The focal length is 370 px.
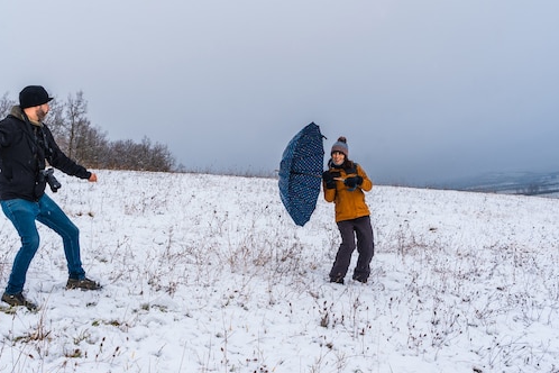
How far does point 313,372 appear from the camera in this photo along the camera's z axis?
3.97 m

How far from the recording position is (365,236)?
680 centimetres

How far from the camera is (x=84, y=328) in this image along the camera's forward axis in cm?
427

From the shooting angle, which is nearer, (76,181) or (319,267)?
(319,267)

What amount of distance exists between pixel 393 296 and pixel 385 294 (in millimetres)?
138

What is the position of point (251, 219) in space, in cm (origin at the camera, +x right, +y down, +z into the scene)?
(-86, 102, 1149)

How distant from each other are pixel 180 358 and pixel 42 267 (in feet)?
11.0

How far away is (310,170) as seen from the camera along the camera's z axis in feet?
23.5

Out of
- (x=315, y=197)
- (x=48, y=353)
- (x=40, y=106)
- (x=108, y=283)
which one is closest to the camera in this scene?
(x=48, y=353)

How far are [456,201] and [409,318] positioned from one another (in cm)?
1732

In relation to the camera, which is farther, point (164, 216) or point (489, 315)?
point (164, 216)

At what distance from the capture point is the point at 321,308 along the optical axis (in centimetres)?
589

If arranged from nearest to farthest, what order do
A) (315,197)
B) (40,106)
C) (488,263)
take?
(40,106) < (315,197) < (488,263)

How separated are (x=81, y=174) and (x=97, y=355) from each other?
248 centimetres

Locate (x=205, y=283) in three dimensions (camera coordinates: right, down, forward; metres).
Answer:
(-1.21, 1.59, 6.12)

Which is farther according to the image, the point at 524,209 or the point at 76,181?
the point at 524,209

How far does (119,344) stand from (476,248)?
10272 mm

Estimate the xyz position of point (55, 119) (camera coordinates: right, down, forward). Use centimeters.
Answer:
(-2804, -834, 4492)

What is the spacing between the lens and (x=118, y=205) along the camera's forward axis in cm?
1090

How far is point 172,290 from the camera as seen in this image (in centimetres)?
563

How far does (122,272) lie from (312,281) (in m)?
3.30

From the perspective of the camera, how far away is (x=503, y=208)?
20997 mm

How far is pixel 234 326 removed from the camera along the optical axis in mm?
4932
